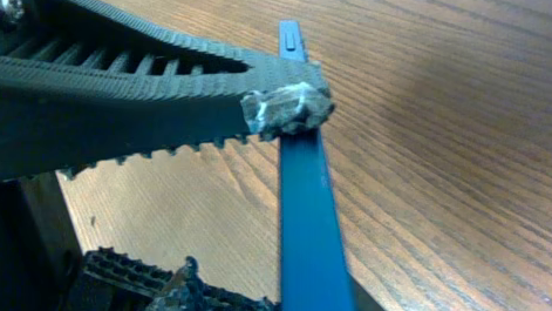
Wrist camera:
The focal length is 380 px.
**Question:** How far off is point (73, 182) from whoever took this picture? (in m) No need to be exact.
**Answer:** 0.50 meters

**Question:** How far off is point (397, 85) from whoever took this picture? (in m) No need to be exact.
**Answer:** 0.29 meters

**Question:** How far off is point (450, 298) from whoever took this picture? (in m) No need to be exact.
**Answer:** 0.22 meters

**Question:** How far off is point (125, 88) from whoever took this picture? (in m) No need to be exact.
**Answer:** 0.05 meters

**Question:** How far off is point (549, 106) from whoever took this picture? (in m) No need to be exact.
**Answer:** 0.23 meters

